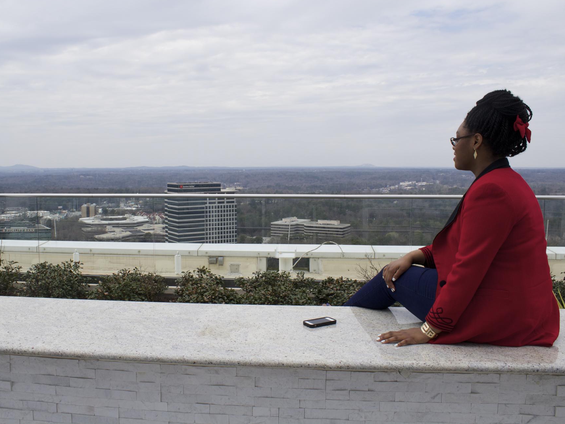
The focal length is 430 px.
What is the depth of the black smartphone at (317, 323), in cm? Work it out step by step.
Edges: (303, 324), (334, 319)
Physical size across the line of sight ≈ 15.4 cm
Size in pixels = sqrt((334 - 303)^2 + (324 - 319)^2) = 31 px
Depth = focal length * physical size / size in pixels = 430 * 15.4 / 31 = 213.6 cm
